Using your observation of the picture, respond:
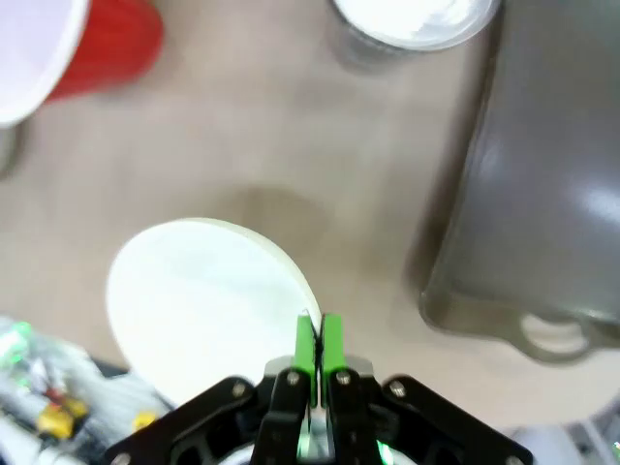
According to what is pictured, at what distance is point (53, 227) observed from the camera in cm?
24.3

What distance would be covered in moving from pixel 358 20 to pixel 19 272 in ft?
1.211

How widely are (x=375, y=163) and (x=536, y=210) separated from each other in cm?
12.2

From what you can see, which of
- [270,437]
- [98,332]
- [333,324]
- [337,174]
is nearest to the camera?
[270,437]

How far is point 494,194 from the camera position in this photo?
212 millimetres

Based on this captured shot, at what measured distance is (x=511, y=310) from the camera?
0.246 m

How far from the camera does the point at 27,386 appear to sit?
458 millimetres

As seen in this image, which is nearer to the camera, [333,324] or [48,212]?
[333,324]

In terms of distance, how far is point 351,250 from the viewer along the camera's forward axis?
0.237 meters

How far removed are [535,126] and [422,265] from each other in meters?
0.125

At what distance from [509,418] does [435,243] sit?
0.238m

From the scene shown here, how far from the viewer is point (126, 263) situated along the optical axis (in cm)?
14.8

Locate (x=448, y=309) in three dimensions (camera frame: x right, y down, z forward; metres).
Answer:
(0.095, 0.049, 0.235)

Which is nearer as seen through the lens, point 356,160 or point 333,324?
point 333,324

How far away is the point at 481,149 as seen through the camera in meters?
0.202

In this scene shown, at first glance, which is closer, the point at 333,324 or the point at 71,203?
the point at 333,324

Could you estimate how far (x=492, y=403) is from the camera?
293mm

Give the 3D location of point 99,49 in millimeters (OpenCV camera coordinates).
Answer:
(-95, -84, 118)

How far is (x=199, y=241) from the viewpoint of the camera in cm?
14.7

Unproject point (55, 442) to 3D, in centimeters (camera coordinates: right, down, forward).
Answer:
(-57.9, 45.1, 53.5)

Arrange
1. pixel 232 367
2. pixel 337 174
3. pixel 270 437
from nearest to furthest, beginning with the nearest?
pixel 270 437
pixel 232 367
pixel 337 174

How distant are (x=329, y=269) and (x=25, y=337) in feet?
1.962

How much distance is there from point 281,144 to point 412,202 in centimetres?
9.2
